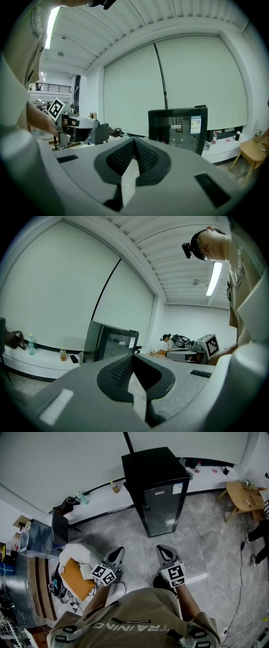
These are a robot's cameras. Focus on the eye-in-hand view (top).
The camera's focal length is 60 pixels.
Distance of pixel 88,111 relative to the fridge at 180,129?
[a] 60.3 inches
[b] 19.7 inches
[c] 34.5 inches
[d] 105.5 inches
[d]
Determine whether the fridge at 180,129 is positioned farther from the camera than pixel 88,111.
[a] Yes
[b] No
[b]
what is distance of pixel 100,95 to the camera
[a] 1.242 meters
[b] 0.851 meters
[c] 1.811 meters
[c]
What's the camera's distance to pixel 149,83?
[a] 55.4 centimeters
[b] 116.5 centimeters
[b]
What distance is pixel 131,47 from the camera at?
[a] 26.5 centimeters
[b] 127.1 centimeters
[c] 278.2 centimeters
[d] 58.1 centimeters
[b]
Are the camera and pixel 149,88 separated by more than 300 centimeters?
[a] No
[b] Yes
[a]
